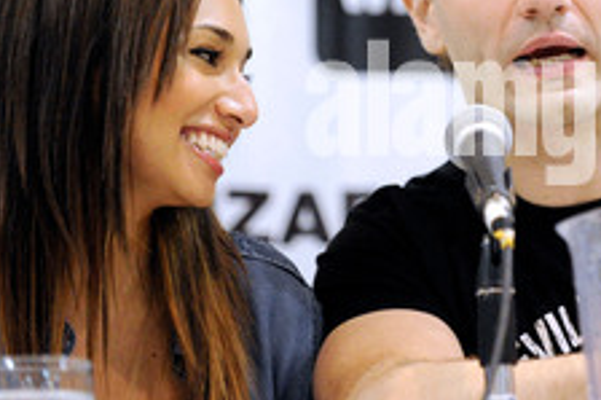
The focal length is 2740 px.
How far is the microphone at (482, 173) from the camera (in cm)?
150.8
